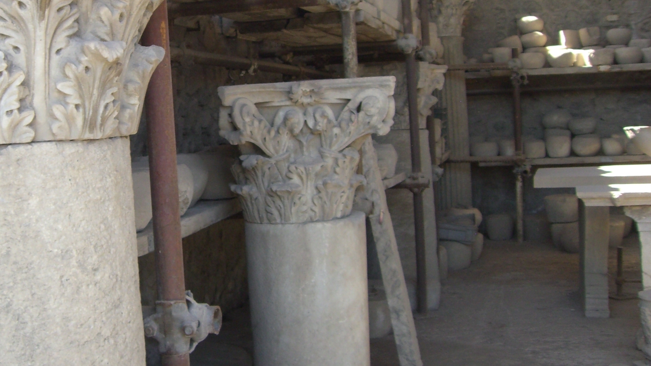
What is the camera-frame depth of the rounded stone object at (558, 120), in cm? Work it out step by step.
Edge pixels: (542, 117), (571, 117)
Actual size across the line of sight ~ 22.7 cm
Apparent size = 571 - 542 = 29 px
Focal length ~ 1020 px
Depth = focal length * actual size / apparent size = 1020 * 22.7 / 29 = 798.4 cm
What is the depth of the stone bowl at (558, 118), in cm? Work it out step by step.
Edge pixels: (542, 118), (570, 118)
Actual size across the line of sight ~ 22.4 cm
Apparent size = 570 - 542 = 28 px
Depth = focal length * actual size / apparent size = 1020 * 22.4 / 28 = 816.0 cm
